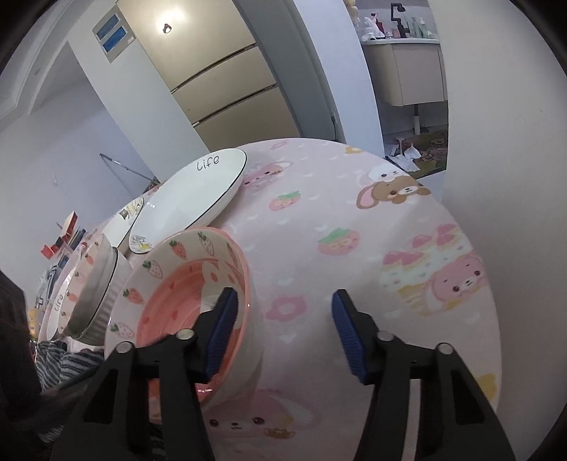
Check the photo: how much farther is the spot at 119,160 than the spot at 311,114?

About 3.3 feet.

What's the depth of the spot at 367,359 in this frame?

About 0.2 feet.

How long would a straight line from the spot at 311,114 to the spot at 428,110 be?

About 3.2 feet.

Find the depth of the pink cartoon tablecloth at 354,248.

About 0.5 feet.

